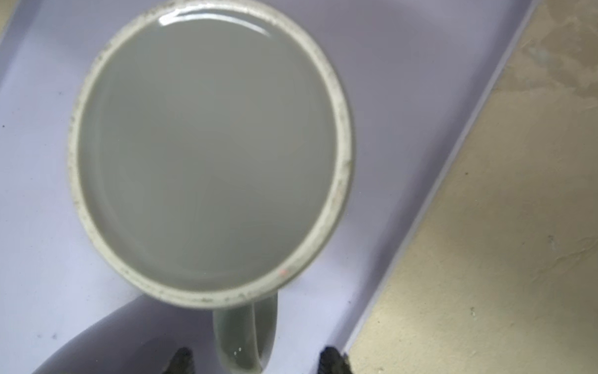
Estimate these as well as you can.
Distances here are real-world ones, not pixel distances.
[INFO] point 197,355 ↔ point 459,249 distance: 0.146 m
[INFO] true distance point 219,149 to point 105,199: 0.033 m
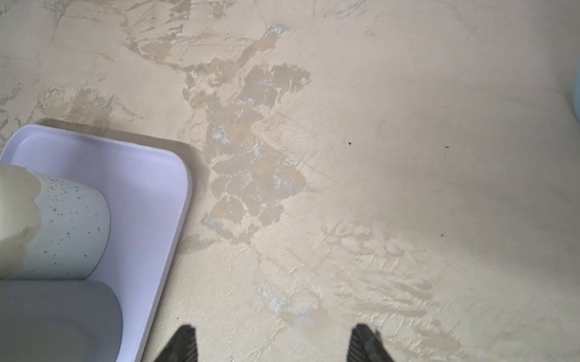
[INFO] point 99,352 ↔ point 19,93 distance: 0.342 m
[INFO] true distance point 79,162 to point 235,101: 0.179 m
